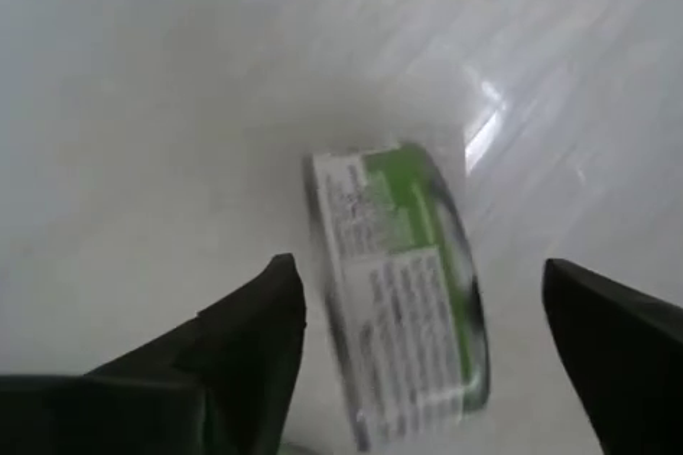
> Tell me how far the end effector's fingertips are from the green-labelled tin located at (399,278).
Approximately 1.0 cm.
